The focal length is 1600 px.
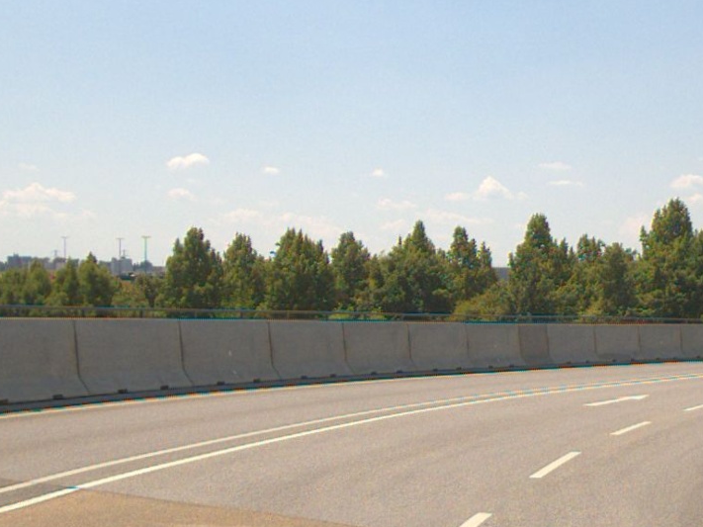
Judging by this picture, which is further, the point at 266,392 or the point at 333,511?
the point at 266,392

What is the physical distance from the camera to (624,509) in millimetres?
13277

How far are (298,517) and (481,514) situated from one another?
4.81 ft

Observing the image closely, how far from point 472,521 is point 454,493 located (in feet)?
6.52

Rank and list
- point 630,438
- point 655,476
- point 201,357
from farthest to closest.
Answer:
1. point 201,357
2. point 630,438
3. point 655,476

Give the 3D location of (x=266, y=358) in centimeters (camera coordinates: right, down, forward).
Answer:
(-159, 173, 3104)

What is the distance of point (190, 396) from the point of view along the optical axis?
26.9 metres

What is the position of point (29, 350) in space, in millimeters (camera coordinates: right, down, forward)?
(-4488, 1182, 23427)

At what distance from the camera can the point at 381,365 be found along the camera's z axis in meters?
35.9

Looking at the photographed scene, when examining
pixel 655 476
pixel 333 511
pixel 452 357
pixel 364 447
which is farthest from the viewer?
pixel 452 357

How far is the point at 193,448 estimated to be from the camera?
17870 mm

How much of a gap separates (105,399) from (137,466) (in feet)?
30.7

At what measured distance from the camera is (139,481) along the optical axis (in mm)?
14701

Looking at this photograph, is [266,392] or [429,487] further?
[266,392]

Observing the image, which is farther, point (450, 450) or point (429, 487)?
point (450, 450)

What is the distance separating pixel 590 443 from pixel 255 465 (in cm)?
519

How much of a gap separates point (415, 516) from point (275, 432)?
7846 mm

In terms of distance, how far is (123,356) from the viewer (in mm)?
26062

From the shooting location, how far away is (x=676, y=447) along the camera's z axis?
1959 centimetres

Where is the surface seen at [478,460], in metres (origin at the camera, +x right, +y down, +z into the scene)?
(1.37, 2.05, 17.45)

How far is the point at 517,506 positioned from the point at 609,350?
120 ft

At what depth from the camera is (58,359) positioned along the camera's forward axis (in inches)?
954

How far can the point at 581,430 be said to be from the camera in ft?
72.9
